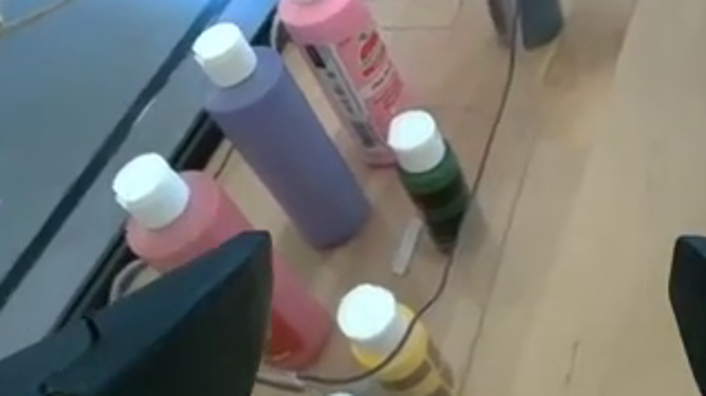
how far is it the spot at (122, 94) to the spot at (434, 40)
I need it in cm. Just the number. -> 180.0
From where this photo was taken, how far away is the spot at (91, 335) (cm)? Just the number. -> 7.4
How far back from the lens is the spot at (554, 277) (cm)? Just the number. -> 40.8
